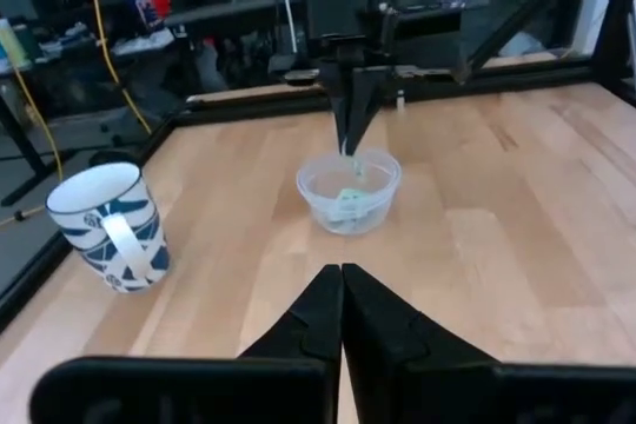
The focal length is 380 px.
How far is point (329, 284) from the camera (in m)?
0.089
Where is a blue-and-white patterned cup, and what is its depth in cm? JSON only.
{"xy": [105, 210], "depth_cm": 31.3}
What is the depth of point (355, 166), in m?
0.431
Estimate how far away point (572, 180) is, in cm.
40.5
